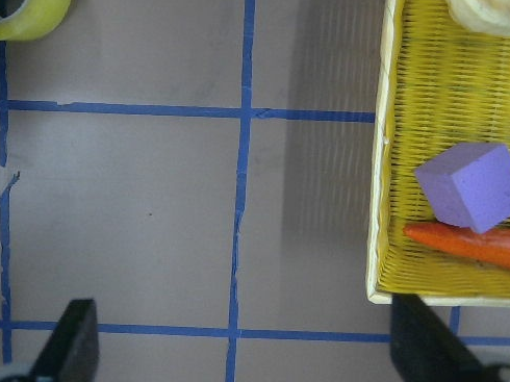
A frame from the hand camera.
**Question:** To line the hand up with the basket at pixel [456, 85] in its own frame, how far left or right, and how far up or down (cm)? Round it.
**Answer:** 23 centimetres to the right; 7 centimetres up

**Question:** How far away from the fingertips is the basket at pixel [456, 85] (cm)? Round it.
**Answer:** About 40 centimetres

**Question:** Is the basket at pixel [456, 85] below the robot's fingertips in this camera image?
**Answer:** No

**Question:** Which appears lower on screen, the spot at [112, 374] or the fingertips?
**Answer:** The spot at [112, 374]

